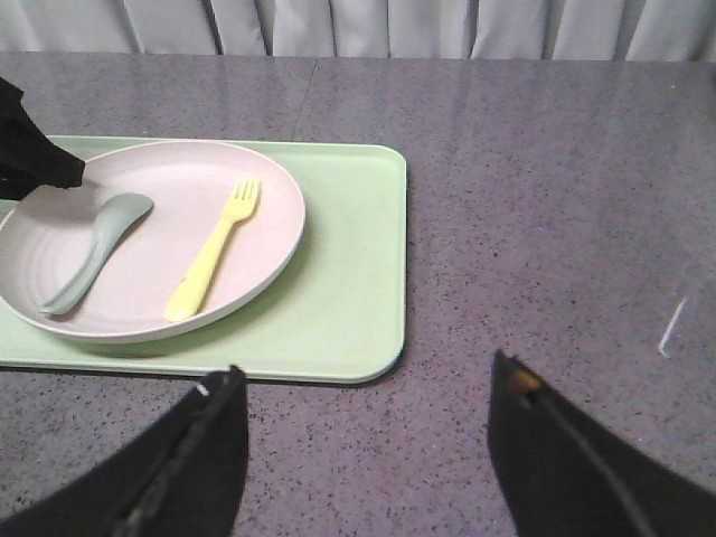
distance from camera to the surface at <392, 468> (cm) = 30.3
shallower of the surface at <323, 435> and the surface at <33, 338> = surface at <323, 435>
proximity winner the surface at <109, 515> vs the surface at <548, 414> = surface at <109, 515>
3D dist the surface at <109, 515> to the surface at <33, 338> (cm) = 35.8
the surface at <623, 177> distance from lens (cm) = 50.0
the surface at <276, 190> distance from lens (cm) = 45.8
